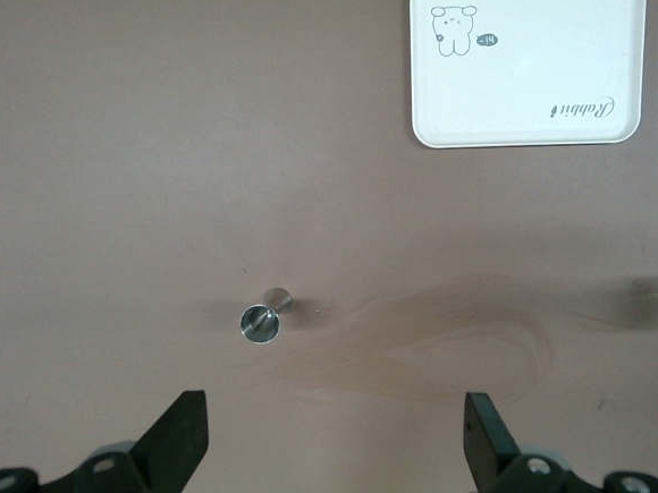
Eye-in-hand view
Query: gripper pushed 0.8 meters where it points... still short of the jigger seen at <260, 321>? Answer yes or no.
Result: No
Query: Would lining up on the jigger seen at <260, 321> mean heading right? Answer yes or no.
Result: No
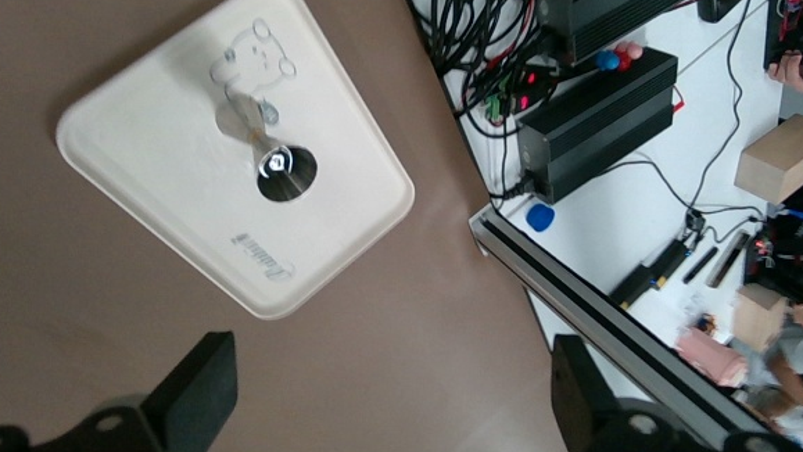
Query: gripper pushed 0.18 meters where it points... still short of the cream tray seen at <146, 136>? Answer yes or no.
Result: Yes
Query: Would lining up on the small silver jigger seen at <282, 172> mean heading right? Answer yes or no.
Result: No
